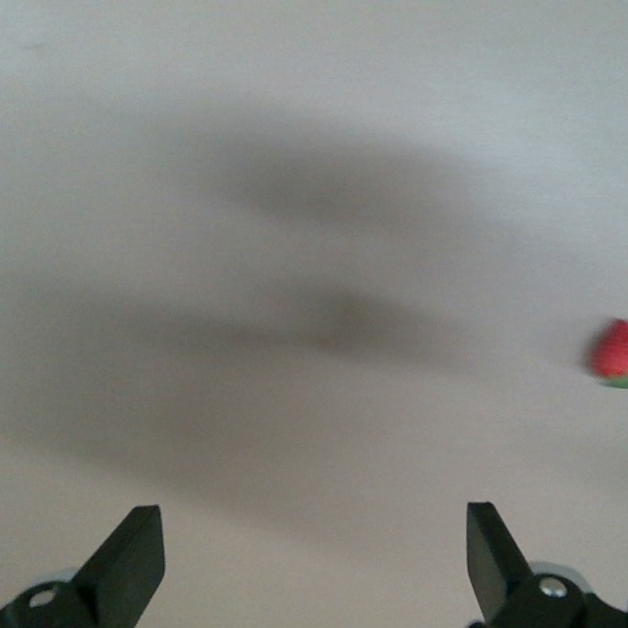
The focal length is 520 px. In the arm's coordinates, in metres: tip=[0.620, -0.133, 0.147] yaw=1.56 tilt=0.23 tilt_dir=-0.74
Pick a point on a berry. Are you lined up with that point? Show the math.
Berry: pixel (624, 354)
Going straight down, the gripper lands at: (367, 353)
Error right in the picture: about 0.140 m
Error up in the picture: about 0.007 m
Picture right, in the arm's axes = (cos(yaw), sin(yaw)) = (cos(1.56), sin(1.56)) = (0.011, 1.000)
Picture up, in the arm's axes = (-sin(yaw), cos(yaw)) = (-1.000, 0.011)
Move = error right * picture right + error up * picture up = 0.140 * (0.011, 1.000) + 0.007 * (-1.000, 0.011) = (-0.005, 0.140) m
Goal = tip + move = (0.620, -0.133) + (-0.005, 0.140) = (0.615, 0.007) m
Length of the move = sqrt((-0.005)^2 + 0.140^2) = 0.140 m
Lined up (within 0.02 m)? 0.140 >= 0.02, so no
